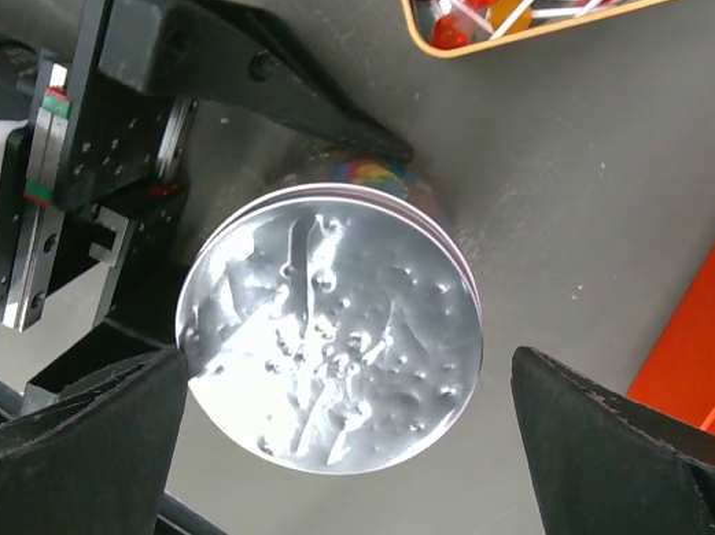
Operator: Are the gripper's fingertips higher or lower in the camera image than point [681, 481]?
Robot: Higher.
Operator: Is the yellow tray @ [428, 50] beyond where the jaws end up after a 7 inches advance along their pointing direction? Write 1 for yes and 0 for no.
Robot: 0
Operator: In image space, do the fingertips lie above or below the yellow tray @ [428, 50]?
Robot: Below.
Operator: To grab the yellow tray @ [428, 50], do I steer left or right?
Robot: Right.
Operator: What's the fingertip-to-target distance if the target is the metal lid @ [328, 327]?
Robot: Roughly 0.013 meters.
